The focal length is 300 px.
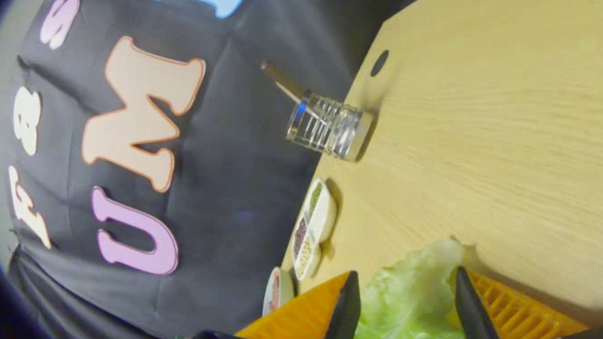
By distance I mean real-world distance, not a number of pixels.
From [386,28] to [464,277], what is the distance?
623mm

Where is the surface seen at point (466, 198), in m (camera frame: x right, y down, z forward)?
(0.103, 0.022, 0.166)

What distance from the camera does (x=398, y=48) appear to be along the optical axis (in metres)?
0.410

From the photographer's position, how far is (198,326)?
0.924m

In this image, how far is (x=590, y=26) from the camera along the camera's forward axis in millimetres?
78

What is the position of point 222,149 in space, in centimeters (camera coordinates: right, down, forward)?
(-21.0, -5.5, 75.5)

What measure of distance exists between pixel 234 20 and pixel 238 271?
0.789 m

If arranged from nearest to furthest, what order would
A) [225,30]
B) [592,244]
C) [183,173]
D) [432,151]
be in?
[592,244]
[432,151]
[225,30]
[183,173]

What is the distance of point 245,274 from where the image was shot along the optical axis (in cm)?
86.9

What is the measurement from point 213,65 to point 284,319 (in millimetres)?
723

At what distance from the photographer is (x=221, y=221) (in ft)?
2.662

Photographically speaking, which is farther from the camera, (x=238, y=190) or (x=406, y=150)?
(x=238, y=190)

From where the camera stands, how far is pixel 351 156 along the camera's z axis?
378 millimetres

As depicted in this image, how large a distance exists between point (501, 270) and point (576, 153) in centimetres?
8.0

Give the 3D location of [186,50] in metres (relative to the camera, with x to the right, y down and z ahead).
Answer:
(-0.329, -0.330, 0.676)

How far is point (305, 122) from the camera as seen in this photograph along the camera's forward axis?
38.1 cm

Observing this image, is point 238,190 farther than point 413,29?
Yes

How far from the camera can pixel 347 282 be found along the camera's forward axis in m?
0.135

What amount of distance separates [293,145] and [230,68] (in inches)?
10.94

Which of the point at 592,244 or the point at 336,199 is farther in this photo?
the point at 336,199

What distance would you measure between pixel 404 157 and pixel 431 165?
0.052m

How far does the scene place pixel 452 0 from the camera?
0.857 ft

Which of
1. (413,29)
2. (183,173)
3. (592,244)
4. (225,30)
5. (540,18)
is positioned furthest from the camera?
(183,173)
